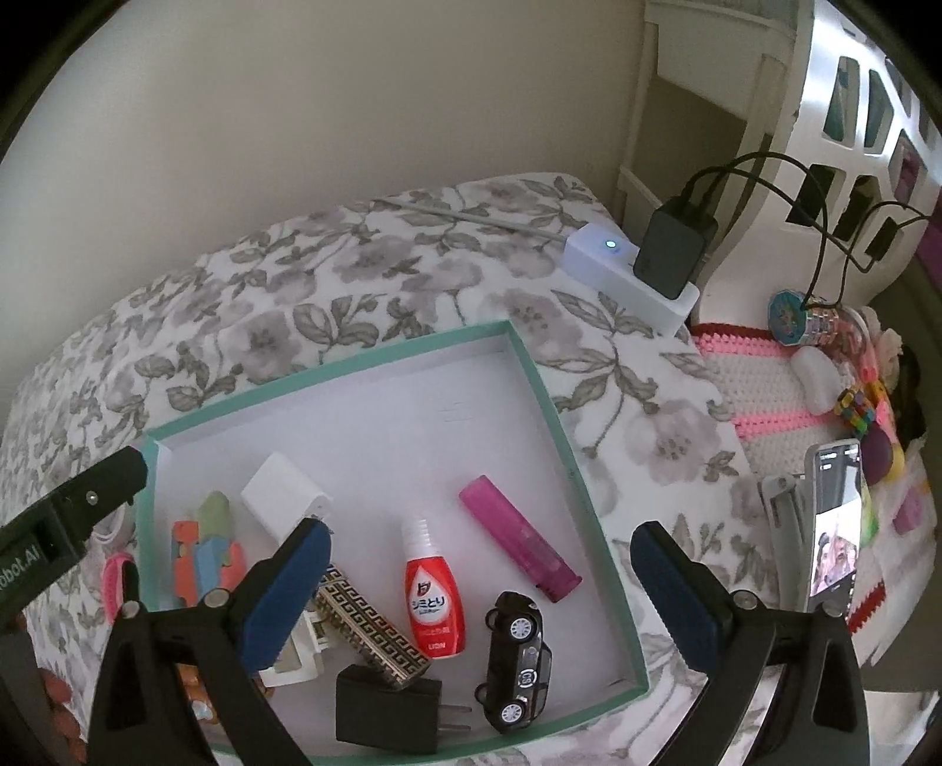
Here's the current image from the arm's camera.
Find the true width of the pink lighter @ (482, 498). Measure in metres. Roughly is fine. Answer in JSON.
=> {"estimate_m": 0.02}
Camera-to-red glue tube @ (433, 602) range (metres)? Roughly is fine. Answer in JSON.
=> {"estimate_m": 0.16}
